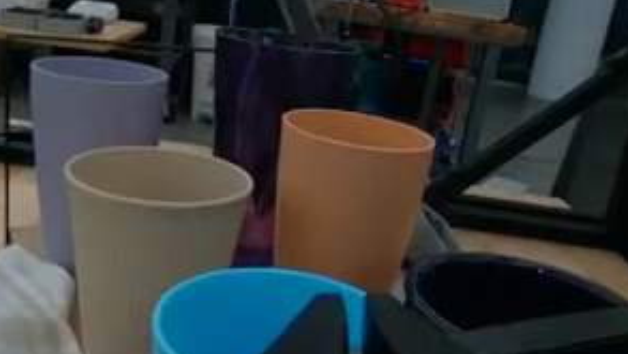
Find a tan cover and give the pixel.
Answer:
I'd need a view that shows the tan cover, and this one doesn't.
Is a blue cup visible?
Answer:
Yes.
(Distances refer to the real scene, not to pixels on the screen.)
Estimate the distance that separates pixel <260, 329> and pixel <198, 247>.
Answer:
Approximately 0.048 m.
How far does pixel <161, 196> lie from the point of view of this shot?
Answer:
Approximately 0.352 m.
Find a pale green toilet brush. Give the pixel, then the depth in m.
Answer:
I can't see the pale green toilet brush here.
